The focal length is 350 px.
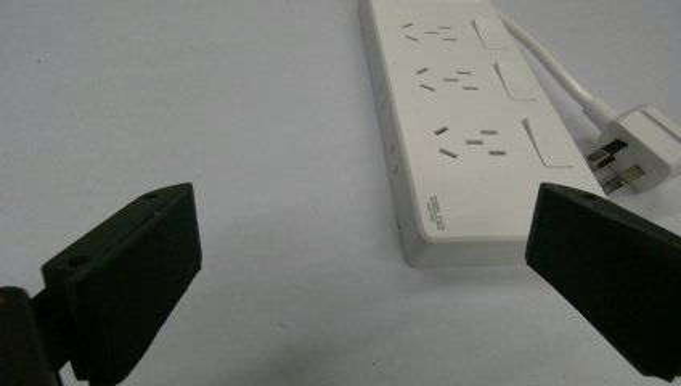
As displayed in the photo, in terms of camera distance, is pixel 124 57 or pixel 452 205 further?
pixel 124 57

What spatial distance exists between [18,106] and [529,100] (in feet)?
0.878

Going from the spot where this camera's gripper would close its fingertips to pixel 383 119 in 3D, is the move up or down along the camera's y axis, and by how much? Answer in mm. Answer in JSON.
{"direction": "up", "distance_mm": 46}

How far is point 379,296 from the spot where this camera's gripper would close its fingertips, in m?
0.046

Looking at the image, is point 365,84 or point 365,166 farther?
point 365,84

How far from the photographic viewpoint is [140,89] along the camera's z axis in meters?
0.196

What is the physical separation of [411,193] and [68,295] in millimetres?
115

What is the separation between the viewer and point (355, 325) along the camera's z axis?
134mm

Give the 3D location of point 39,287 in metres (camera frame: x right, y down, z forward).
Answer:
(-0.115, 0.036, 0.132)

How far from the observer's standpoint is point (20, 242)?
0.465 ft

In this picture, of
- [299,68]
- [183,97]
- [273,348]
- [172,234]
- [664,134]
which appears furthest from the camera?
[299,68]

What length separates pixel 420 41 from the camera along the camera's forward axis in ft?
0.665

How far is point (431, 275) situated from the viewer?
5.83 inches

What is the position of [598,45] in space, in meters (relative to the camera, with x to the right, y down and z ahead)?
(0.197, -0.111, 0.261)

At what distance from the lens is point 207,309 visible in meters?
0.133

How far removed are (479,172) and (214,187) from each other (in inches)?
4.74

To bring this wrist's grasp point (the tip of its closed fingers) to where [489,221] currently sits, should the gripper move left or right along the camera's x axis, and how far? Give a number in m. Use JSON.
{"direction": "right", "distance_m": 0.048}

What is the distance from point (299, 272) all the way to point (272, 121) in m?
0.088

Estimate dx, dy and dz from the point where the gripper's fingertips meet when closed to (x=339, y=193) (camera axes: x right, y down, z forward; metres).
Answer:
(-0.010, -0.006, 0.055)

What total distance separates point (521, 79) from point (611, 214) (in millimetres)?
140

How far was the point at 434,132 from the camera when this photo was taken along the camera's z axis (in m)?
0.161

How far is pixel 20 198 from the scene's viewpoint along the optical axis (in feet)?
0.500

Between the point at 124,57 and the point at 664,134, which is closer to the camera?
the point at 664,134

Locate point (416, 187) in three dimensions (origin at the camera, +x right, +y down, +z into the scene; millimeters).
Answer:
(32, -2, 143)

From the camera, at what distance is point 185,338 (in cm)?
12.7

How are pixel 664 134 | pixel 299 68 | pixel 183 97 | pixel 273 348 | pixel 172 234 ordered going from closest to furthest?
pixel 172 234, pixel 273 348, pixel 664 134, pixel 183 97, pixel 299 68
